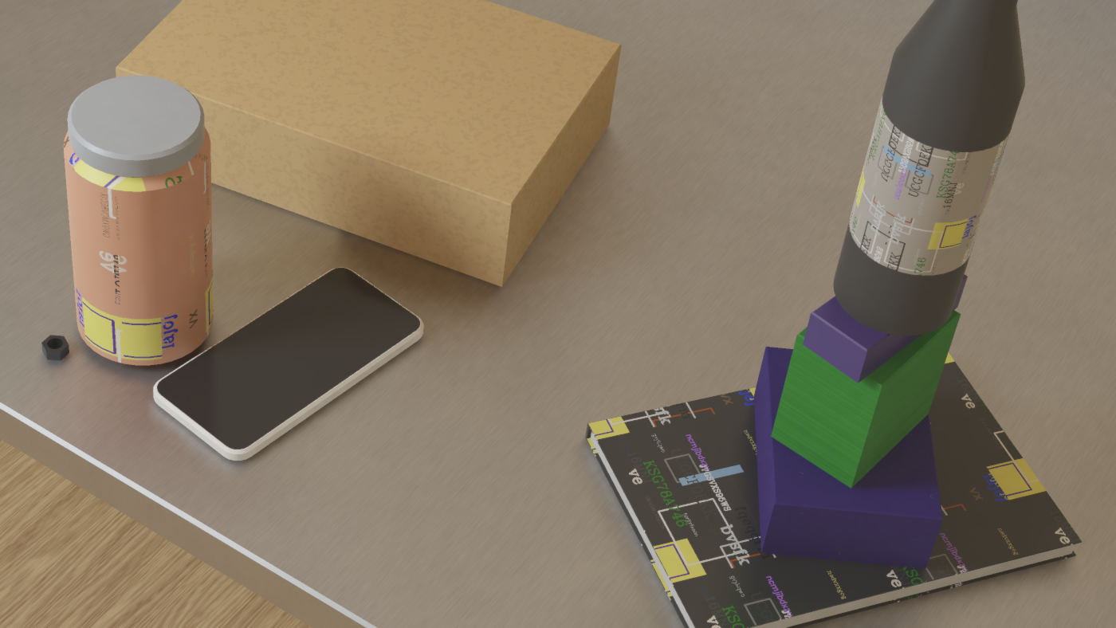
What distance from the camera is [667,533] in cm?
108.6

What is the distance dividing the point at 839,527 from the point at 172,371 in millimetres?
370

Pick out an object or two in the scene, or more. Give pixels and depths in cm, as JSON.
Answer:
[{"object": "jar", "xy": [140, 219], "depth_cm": 107.0}, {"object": "phone", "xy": [287, 363], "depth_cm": 115.2}]

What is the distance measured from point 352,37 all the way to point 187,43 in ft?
0.328

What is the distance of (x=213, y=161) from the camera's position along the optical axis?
4.112ft

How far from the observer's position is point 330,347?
3.821ft

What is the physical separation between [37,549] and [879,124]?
1493mm

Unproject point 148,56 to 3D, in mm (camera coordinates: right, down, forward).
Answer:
(-244, -153, 1245)

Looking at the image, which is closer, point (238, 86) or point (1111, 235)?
point (238, 86)

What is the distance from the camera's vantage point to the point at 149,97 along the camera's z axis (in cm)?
108.0

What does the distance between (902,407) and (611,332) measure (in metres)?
0.208

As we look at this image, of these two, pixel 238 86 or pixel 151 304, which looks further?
pixel 238 86

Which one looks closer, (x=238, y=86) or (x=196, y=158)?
(x=196, y=158)

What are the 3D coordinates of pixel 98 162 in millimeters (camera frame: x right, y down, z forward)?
(-232, -76, 1051)

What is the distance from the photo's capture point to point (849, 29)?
4.768 feet

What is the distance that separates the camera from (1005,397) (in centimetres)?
120.3

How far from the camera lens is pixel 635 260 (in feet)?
4.120

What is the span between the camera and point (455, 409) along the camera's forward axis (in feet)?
3.778
